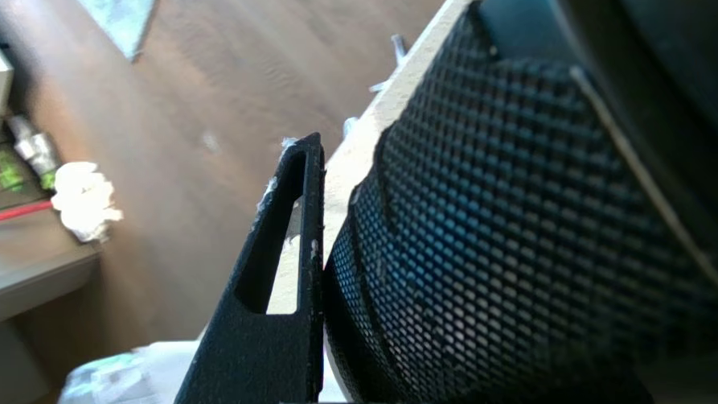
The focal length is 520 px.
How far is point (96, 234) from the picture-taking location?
2198 mm

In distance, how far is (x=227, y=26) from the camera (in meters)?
1.556

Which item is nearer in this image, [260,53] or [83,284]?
[260,53]

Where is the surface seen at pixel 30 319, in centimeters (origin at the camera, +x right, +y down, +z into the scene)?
(-184.1, 65.8, 279.4)

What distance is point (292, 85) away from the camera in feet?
4.903

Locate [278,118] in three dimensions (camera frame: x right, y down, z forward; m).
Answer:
(-0.251, -0.258, 1.557)

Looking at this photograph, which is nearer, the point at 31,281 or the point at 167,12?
the point at 167,12

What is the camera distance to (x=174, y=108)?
1.783 metres

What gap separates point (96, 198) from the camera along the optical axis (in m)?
2.174

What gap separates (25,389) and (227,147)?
199.5cm

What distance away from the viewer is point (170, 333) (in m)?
2.183

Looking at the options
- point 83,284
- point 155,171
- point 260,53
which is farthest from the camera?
point 83,284

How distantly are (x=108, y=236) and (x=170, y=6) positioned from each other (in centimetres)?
110.1

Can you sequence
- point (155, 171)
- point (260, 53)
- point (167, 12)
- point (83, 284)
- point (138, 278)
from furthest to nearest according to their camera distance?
point (83, 284)
point (138, 278)
point (155, 171)
point (167, 12)
point (260, 53)

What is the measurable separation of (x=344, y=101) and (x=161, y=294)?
4.135 feet

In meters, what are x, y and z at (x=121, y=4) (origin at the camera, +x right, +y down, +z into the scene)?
(-0.867, -0.718, 1.778)

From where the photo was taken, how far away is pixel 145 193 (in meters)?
2.001

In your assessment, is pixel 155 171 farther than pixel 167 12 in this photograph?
Yes

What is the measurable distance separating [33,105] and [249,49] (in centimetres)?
138.3

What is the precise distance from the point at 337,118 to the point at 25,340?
2.250 meters

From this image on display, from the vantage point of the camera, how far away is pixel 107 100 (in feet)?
6.458

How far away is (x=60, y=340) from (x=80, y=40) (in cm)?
171.1

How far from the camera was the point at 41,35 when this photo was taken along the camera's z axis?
2.094 m
